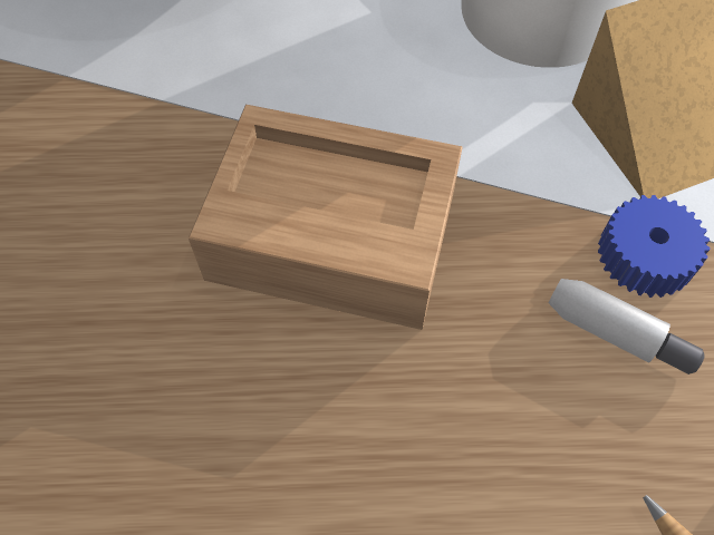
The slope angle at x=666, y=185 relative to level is 41 deg.
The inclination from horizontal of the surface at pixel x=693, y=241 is 0 deg.
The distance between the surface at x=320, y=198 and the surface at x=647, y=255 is 4.6 inches.
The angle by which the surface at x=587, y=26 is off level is 84 deg.
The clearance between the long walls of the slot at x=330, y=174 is 1.2 inches.
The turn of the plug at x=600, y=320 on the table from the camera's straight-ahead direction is 58 deg.
